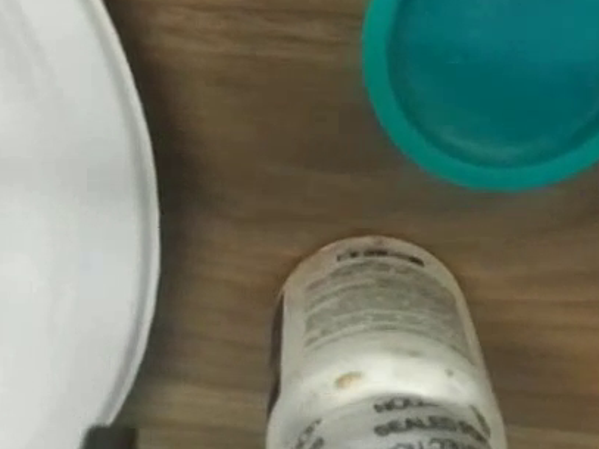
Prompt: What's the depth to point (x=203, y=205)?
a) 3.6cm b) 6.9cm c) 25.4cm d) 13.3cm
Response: c) 25.4cm

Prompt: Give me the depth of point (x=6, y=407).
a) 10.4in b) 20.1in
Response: a) 10.4in

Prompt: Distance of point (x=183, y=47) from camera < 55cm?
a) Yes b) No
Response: a) Yes

